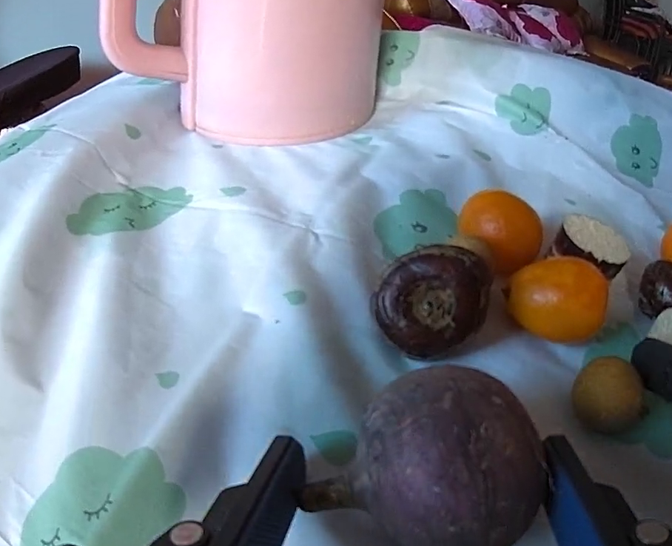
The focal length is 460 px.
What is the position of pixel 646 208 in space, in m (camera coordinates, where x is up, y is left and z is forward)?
(0.049, -0.198, 0.243)

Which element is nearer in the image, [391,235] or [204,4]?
[391,235]

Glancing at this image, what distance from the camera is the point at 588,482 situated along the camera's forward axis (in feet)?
0.248

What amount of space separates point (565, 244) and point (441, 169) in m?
0.098

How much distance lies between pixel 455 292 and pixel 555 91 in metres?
0.253

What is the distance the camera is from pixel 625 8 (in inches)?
112.89

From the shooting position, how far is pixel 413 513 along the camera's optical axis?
0.082 metres

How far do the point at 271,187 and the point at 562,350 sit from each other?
0.534ft

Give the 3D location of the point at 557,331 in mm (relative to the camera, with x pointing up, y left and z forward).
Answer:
(-20, -81, 150)

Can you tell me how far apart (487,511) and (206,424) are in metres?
0.090

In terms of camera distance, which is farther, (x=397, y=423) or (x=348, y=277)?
(x=348, y=277)

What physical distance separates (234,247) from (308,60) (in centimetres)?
13.3

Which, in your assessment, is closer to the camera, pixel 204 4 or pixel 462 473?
pixel 462 473

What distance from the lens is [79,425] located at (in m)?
0.127

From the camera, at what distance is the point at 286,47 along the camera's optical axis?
0.805 ft

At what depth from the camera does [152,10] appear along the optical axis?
1745mm

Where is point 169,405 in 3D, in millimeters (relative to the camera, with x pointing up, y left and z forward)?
(-41, 56, 136)

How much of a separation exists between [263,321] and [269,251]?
1.51 inches

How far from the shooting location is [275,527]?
0.285ft

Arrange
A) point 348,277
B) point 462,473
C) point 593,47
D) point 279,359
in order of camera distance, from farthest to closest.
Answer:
point 593,47, point 348,277, point 279,359, point 462,473

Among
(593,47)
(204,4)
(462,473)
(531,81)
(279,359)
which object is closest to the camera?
(462,473)

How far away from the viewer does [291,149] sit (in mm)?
274

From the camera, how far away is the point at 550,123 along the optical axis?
0.306 m
